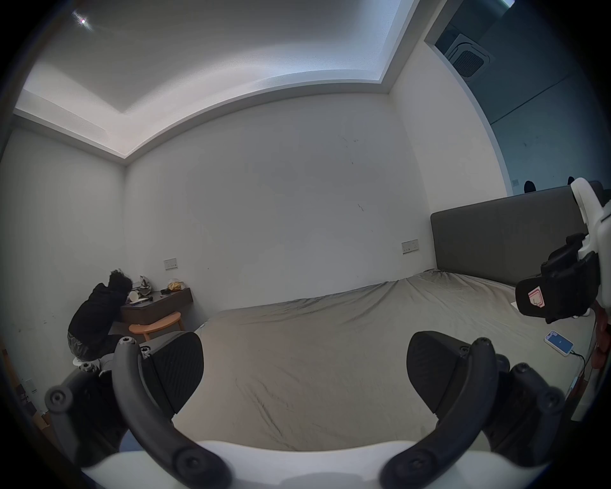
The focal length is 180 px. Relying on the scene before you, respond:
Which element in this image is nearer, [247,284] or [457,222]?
[457,222]

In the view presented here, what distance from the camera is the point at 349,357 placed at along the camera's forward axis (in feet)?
1.993

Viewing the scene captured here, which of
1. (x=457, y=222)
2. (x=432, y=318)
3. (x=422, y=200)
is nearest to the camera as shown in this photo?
(x=432, y=318)

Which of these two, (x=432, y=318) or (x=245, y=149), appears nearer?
(x=432, y=318)

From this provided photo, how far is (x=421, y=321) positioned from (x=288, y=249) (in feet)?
3.437

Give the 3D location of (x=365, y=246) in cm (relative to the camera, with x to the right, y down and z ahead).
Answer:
(48.7, 1.4, 141.7)

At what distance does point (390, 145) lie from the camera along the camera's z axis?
139.6 cm

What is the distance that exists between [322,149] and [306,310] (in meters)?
1.290

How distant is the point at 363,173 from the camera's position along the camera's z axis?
1.405 meters

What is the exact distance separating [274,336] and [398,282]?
3.379 feet

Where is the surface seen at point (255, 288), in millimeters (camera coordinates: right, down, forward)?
(-416, 359, 1430)

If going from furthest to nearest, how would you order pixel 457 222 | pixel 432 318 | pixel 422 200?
1. pixel 422 200
2. pixel 457 222
3. pixel 432 318

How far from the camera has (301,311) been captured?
118.7cm

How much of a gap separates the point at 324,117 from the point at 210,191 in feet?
4.018

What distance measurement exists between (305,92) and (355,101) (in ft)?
1.645

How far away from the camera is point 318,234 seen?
4.650 feet

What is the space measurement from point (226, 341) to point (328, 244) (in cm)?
99.9

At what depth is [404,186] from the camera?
1402mm

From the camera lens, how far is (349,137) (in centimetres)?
139.8

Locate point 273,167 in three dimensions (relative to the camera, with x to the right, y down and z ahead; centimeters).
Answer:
(-27.2, -65.1, 140.6)

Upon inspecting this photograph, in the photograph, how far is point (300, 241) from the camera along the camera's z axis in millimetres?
1419

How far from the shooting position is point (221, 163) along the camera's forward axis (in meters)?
1.404
